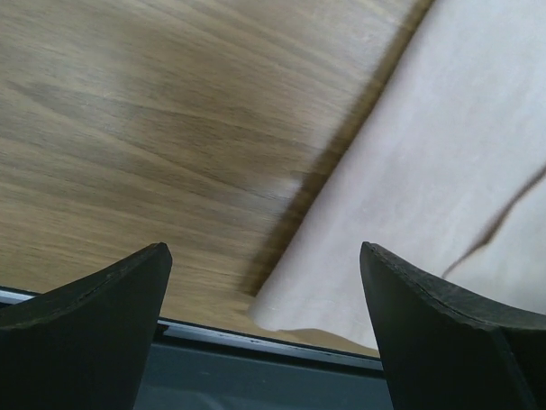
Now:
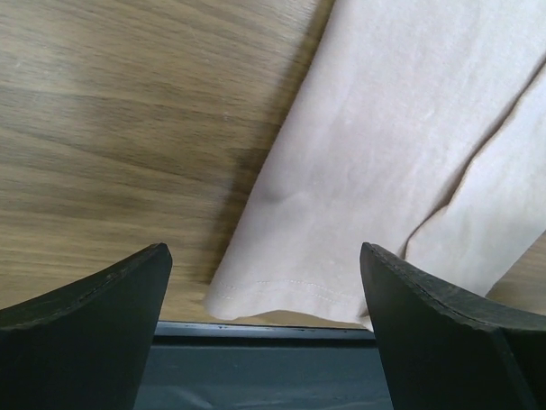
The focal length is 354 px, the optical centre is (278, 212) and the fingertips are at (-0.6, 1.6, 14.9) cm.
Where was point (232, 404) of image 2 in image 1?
out of view
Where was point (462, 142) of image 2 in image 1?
[506, 186]
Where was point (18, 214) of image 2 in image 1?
[101, 210]
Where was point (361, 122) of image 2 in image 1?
[414, 158]
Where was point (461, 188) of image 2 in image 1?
[501, 230]
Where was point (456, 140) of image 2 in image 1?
[500, 183]
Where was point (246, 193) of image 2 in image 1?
[300, 213]
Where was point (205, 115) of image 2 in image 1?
[277, 139]
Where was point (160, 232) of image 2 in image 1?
[218, 240]
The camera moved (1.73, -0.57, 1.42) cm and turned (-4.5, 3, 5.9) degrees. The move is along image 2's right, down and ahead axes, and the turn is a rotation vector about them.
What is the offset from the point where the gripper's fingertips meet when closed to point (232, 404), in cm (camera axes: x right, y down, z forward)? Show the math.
In image 1: out of view, so can't triangulate
Depth by eye ≈ 26.3 cm
Right of the camera ≈ -3.5 cm
Down from the camera ≈ 14.4 cm
Offset = (right, down, depth) - fingertips = (-3.5, 14.4, 26.3) - (-0.6, 1.6, 14.9) = (-2.9, 12.8, 11.4) cm
Between the fingers? no
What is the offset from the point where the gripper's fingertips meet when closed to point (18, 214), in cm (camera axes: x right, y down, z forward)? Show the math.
In image 1: (101, 210)
Lens distortion: small
Without the rotation = (101, 210) rotated by (4.5, -3, -5.9) degrees = (76, 201)
Shift in x = 76 - 18 = 58 px
Pixels from centre = 76 - 278 = -202 px
Depth = (focal length · move right - pixels from centre · move ahead) / shift = (354 · 1.73 - (-202) · 1.42) / 58 = (612.42 - (-286.84)) / 58 = 899.26 / 58 = 15.5 cm
Right of the camera = (x - centre x) · depth / focal length = (18 - 278) · 15.5 / 354 = -11.4 cm
Down from the camera = (y - centre y) · depth / focal length = (214 - 212) · 15.5 / 354 = 0.1 cm
Offset = (right, down, depth) - fingertips = (-11.4, 0.1, 15.5) - (-0.6, 1.6, 14.9) = (-10.8, -1.5, 0.6) cm
Between the fingers? no
